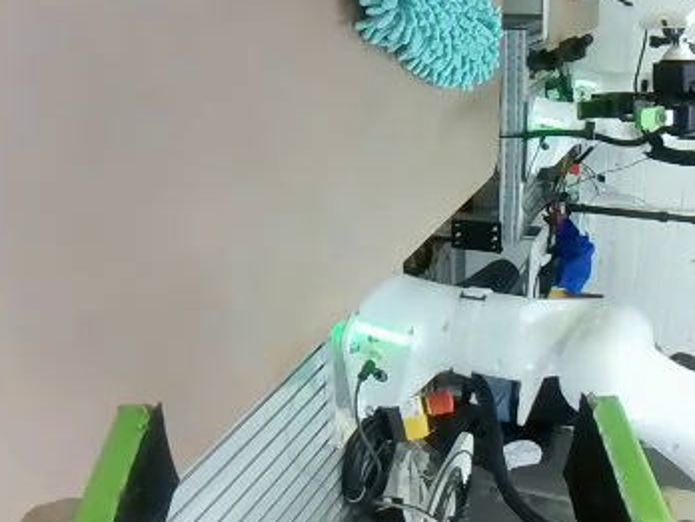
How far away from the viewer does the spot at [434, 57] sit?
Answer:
Around 63.6 cm.
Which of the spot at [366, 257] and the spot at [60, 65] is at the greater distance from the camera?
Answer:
The spot at [366, 257] is further away.
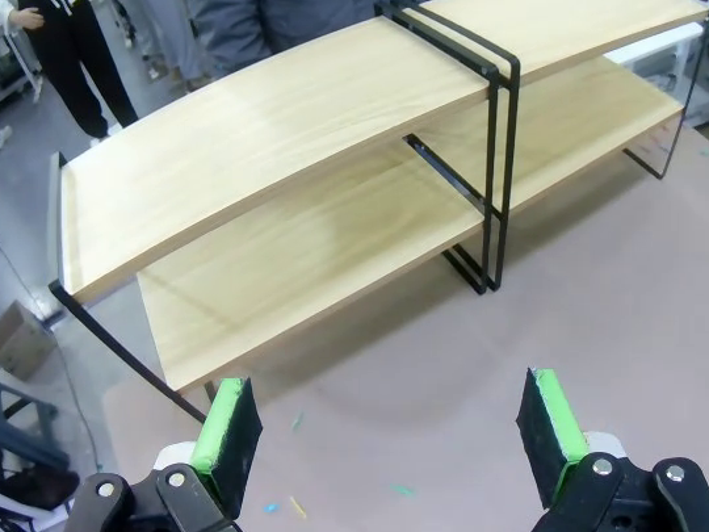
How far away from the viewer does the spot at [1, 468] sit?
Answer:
Around 133.2 cm.
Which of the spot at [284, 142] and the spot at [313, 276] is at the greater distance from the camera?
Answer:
The spot at [313, 276] is further away.
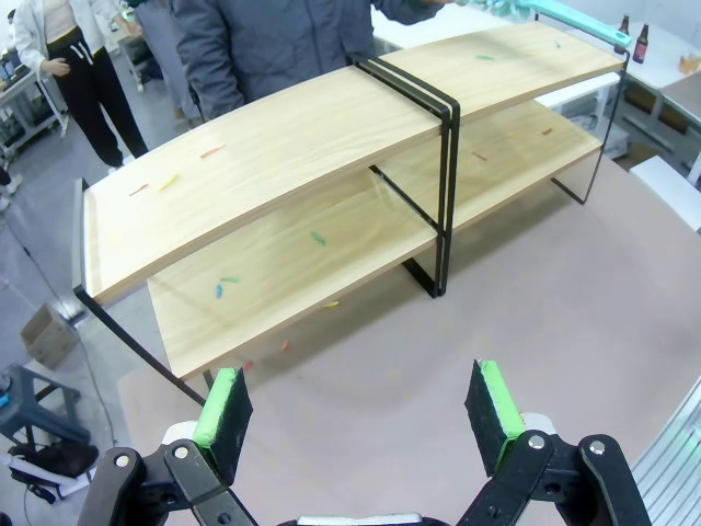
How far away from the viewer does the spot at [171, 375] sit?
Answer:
Around 44.5 cm.
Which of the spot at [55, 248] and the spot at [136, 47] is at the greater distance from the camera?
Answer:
The spot at [136, 47] is further away.
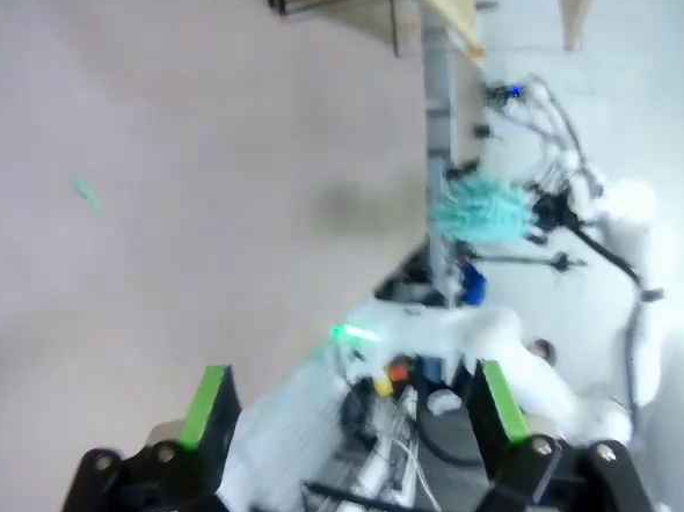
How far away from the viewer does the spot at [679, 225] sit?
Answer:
Around 216.4 cm.
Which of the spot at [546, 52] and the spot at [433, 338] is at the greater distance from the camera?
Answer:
The spot at [546, 52] is further away.
